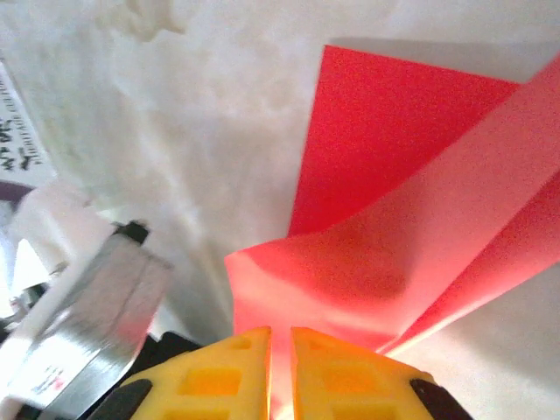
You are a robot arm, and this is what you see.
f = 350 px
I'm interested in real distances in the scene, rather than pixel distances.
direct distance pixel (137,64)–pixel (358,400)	17.0 centimeters
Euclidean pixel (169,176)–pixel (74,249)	7.7 centimeters
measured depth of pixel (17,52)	27.5 centimeters
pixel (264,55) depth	11.4 centimeters
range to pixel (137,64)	16.5 centimeters
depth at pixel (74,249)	10.0 centimeters
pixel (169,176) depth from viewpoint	17.2 centimeters
